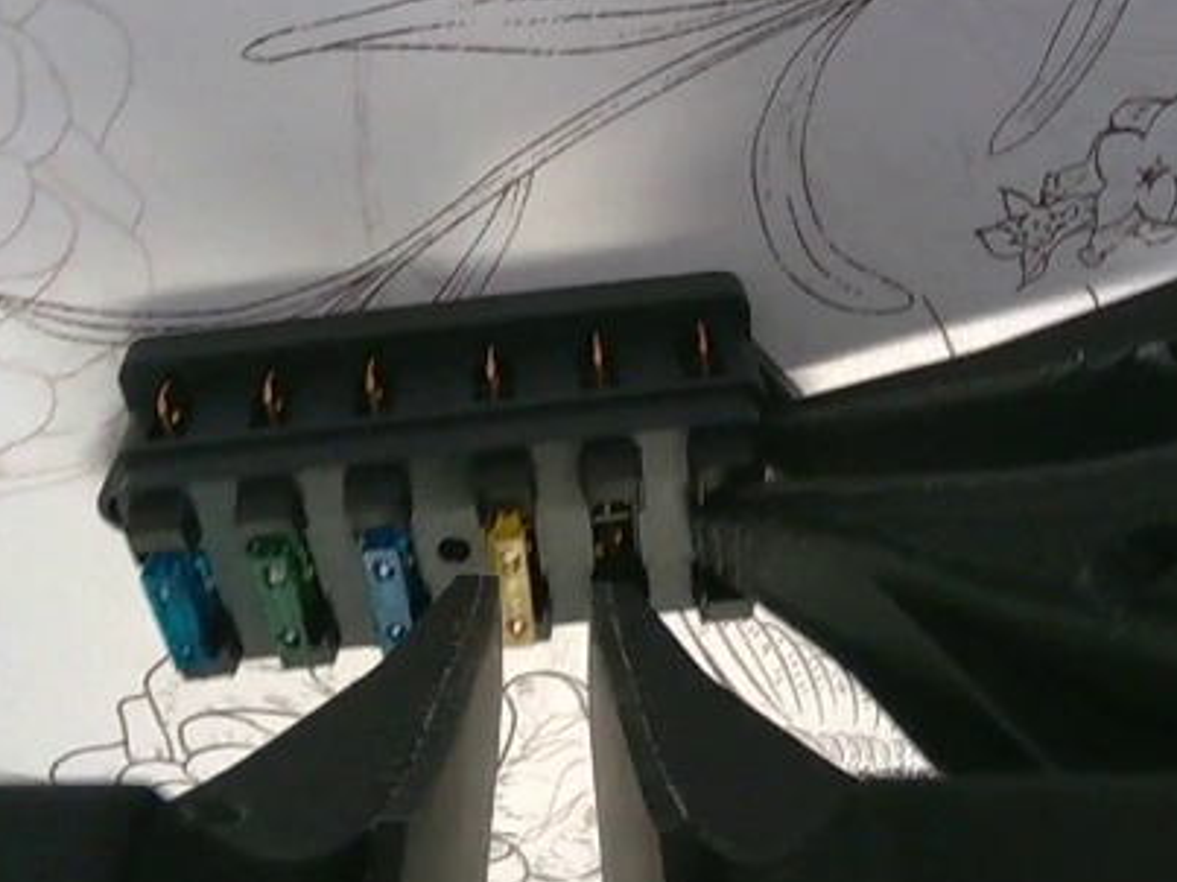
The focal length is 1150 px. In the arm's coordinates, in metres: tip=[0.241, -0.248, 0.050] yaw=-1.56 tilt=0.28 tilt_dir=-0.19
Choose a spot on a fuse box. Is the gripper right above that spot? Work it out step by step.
Fuse box: pixel (433, 386)
Spot straight below the gripper: (500, 544)
Error right in the picture ≈ -0.010 m
Error up in the picture ≈ 0.015 m
Picture right, in the arm's axes = (cos(yaw), sin(yaw)) = (cos(-1.56), sin(-1.56)) = (0.011, -1.000)
Picture up, in the arm's axes = (-sin(yaw), cos(yaw)) = (1.000, 0.011)
Move = error right × picture right + error up × picture up = -0.010 × (0.011, -1.000) + 0.015 × (1.000, 0.011) = (0.015, 0.010) m
Goal = tip + move = (0.241, -0.248) + (0.015, 0.010) = (0.256, -0.238) m
Distance to move = √(0.015² + 0.010²) = 0.018 m
Lined up (within 0.02 m)? 0.018 < 0.02, so yes
